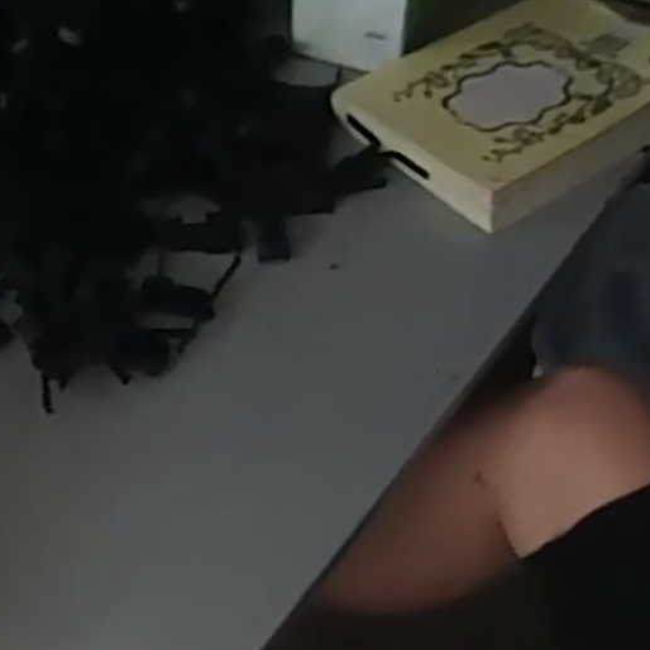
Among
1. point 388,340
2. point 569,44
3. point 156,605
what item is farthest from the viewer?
point 569,44

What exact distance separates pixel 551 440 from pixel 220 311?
0.716ft

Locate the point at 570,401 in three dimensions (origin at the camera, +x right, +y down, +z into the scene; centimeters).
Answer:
(15.0, 4.8, 61.2)

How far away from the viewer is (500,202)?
65.5 centimetres

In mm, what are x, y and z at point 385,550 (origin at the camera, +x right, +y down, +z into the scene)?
(40, 150, 648)

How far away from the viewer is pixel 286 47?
31.60 inches

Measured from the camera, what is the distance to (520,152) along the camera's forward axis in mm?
676

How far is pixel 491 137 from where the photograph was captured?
0.69 metres

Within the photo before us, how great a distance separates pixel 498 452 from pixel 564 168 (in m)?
0.20

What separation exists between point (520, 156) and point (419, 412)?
0.664 ft

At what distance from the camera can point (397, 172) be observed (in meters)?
0.70

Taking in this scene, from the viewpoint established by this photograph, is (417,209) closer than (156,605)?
No

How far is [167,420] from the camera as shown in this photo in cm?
55.8

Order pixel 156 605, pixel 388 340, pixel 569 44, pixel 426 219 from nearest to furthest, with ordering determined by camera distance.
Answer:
pixel 156 605 → pixel 388 340 → pixel 426 219 → pixel 569 44

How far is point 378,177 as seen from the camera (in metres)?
0.70

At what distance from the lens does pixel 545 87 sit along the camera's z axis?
2.413ft

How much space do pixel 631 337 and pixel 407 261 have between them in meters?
0.48

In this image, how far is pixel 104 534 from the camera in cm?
50.9

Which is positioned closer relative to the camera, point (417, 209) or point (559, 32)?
point (417, 209)

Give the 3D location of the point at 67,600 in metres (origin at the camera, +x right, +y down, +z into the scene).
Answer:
(-0.130, 0.139, 0.482)

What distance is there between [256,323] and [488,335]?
14.3 cm

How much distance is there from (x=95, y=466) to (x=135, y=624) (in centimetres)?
9.6

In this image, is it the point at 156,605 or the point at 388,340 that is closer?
the point at 156,605
